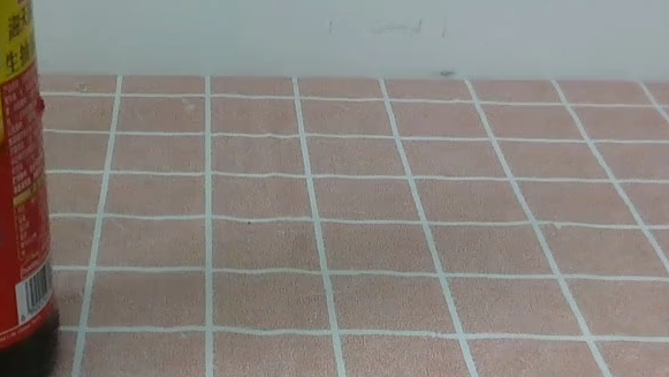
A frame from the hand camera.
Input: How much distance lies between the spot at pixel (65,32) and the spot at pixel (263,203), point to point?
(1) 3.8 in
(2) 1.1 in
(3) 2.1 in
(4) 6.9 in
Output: 4
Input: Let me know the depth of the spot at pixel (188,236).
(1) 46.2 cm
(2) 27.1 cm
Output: 1
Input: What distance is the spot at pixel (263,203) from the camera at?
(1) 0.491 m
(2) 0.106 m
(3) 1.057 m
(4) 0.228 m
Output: 1
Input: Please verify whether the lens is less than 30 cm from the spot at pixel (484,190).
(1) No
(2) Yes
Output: 1
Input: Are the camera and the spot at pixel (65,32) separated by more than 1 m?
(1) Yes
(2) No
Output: 2
